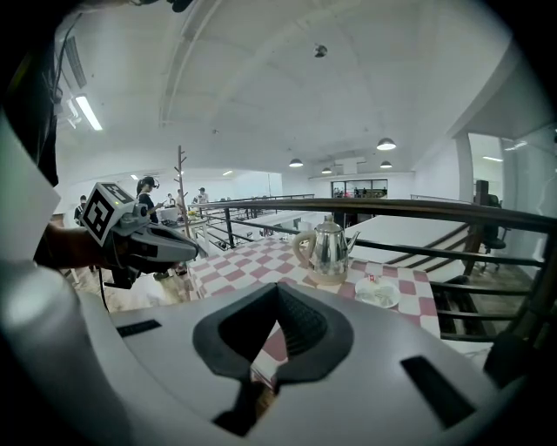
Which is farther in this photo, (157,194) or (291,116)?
(157,194)

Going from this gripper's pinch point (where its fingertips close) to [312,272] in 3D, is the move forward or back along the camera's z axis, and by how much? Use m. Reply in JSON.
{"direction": "forward", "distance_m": 0.361}

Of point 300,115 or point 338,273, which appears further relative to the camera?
point 300,115

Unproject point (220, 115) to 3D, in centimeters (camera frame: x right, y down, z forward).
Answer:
(-157.6, -283.5, 280.5)

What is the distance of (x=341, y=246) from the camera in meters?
0.426

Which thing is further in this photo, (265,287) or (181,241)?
(181,241)

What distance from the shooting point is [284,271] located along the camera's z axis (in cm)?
54.8

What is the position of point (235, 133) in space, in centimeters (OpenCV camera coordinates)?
(-139.2, -276.9, 362.4)

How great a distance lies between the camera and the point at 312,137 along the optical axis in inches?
163.58

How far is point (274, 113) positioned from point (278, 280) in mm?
4132

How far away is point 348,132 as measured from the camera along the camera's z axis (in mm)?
3572

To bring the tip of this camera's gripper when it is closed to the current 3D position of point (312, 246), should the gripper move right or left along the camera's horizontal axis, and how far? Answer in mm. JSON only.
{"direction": "right", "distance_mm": 132}

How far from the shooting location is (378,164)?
15.991 feet

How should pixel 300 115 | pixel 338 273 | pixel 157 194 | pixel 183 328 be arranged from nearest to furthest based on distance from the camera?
pixel 183 328, pixel 338 273, pixel 300 115, pixel 157 194

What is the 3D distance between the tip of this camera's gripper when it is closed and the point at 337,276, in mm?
409

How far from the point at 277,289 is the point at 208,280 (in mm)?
537

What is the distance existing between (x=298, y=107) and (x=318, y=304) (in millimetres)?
4145

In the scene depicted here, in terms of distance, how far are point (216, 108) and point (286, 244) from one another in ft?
12.499

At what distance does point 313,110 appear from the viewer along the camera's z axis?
2865 millimetres

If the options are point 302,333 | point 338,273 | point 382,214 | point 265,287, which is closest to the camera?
point 302,333

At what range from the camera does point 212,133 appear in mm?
3338

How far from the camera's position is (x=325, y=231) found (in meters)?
0.445

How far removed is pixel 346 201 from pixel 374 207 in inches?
5.73

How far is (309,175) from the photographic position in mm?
6095

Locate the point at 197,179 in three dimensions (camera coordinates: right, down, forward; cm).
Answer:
(-325.2, -165.2, 459.1)

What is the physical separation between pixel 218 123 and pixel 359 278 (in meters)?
4.469

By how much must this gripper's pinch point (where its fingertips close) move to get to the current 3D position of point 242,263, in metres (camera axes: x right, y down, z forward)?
(-0.179, 0.164, 0.528)
